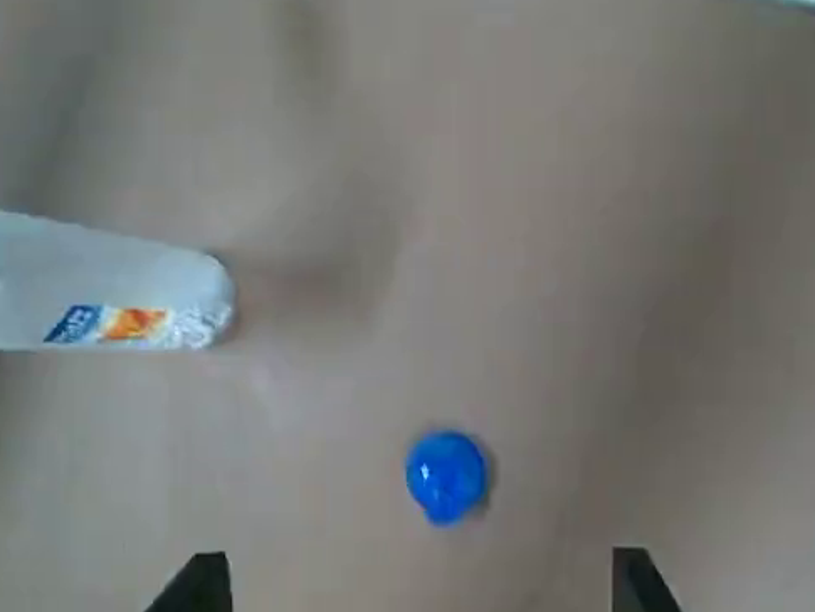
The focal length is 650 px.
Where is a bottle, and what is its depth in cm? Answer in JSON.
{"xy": [14, 281], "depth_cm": 38.7}
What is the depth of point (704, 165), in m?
0.480
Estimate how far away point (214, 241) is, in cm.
59.6
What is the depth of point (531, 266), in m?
0.514
